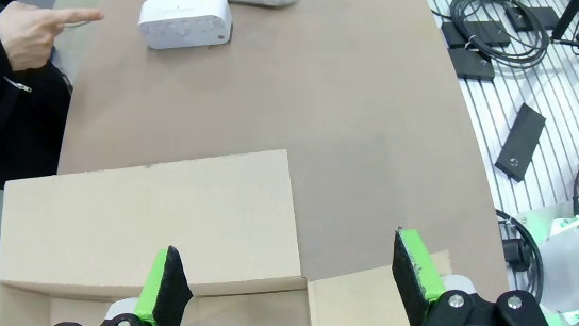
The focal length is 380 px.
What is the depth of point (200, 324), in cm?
40.0
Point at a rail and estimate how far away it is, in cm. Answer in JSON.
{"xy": [506, 39], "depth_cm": 69.0}
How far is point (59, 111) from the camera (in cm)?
74.9
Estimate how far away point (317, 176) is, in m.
0.47
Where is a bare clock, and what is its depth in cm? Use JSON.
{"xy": [183, 21], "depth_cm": 53.1}
